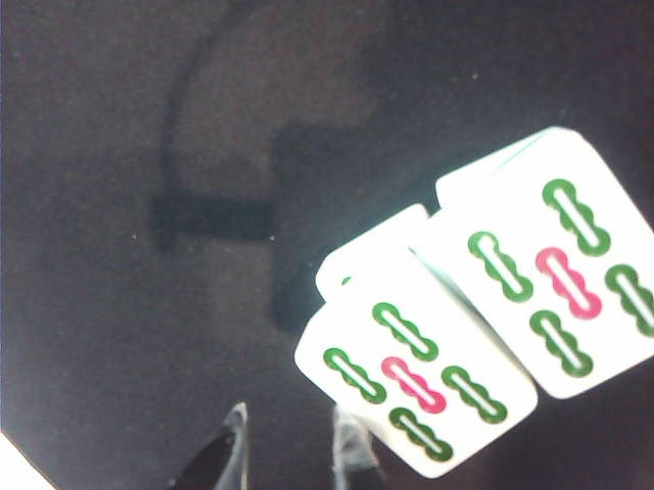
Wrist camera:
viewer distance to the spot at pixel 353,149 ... 130 mm
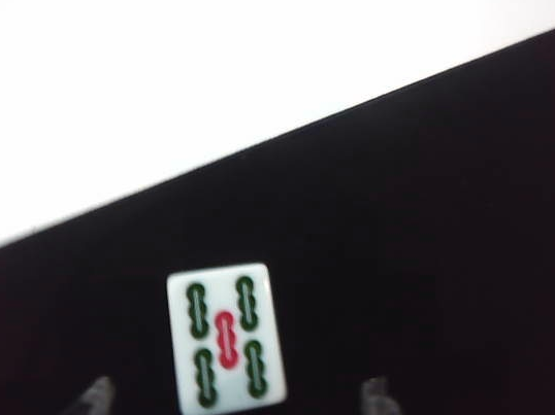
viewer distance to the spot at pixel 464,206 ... 190 mm
